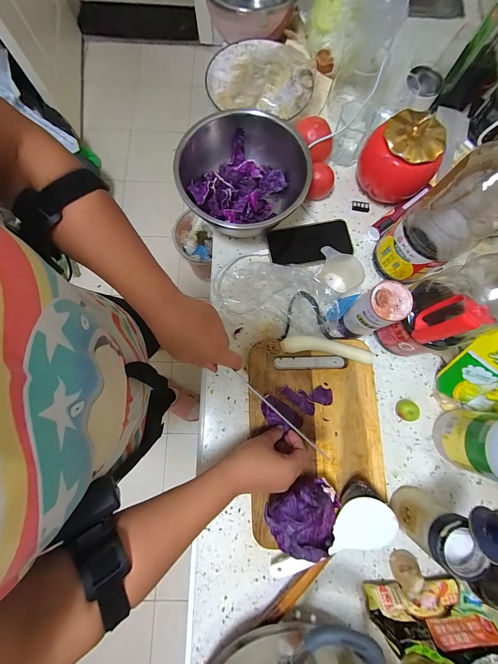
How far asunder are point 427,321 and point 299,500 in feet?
0.95

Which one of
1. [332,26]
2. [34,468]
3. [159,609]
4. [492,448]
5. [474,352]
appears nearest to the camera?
[34,468]

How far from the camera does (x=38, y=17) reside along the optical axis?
49.53 inches

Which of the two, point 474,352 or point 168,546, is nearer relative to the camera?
point 168,546

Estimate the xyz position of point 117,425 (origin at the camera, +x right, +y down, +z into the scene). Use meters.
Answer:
(-0.148, 0.105, 0.317)

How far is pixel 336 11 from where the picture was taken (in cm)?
47.9

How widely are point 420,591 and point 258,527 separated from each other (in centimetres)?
24.1

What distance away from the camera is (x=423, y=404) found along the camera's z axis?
0.47m

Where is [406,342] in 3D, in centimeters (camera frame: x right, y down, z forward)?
(23.1, 1.6, 40.8)

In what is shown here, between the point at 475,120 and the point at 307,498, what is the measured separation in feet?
2.46

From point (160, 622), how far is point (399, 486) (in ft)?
4.07

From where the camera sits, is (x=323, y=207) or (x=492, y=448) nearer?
(x=492, y=448)

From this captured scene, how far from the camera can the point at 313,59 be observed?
513 millimetres

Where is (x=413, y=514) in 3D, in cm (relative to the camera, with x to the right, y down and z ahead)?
(22.4, 24.8, 38.1)

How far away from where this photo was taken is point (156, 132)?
1.43 m

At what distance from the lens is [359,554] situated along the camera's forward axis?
0.42 metres

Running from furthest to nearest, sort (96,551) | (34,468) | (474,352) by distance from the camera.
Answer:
(474,352) → (96,551) → (34,468)

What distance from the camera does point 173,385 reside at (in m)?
1.21

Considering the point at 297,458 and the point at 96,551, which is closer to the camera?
the point at 96,551

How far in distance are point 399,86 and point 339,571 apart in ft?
2.76

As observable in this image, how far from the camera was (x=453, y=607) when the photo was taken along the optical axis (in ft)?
1.32

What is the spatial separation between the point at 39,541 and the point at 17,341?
0.13 m

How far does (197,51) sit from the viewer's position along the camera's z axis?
147.7 cm
